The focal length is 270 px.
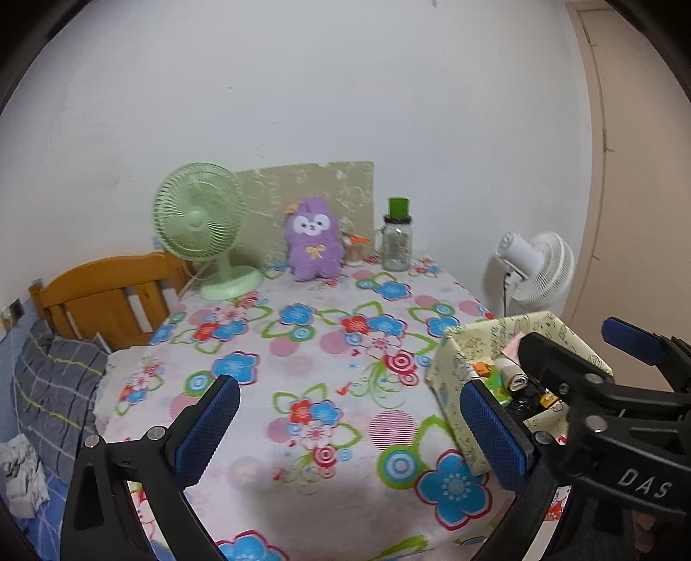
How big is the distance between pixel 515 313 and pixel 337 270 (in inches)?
32.87

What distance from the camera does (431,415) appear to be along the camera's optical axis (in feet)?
0.976

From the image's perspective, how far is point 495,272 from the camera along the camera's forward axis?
0.902 metres

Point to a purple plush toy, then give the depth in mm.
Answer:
(312, 240), 622 mm

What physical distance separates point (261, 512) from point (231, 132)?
0.779 meters

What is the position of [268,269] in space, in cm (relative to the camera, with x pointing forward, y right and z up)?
(72.3, -22.4, 9.1)

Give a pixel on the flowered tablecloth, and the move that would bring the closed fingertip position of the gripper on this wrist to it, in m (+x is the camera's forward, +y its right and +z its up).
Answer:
(302, 345), offset (0.300, -0.074, -0.038)

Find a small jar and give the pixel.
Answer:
(355, 250)

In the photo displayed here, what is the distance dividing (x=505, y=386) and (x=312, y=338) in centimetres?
31.0

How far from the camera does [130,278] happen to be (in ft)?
2.077

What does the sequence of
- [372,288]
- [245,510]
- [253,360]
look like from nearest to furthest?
[245,510] < [253,360] < [372,288]

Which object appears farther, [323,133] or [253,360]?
[323,133]

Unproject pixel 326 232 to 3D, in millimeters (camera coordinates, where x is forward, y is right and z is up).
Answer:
(636, -54, 169)

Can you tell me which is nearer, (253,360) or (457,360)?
(457,360)

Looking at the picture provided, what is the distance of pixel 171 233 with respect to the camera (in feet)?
1.462

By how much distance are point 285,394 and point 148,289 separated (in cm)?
65.8

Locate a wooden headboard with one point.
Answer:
(108, 294)

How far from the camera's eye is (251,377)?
0.365 m

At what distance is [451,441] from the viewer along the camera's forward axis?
10.28 inches

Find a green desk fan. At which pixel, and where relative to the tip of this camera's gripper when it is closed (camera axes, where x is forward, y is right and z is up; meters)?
(199, 225), offset (0.316, -0.291, 0.184)

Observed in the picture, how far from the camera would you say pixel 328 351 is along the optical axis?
41.6cm

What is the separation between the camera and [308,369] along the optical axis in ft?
1.245
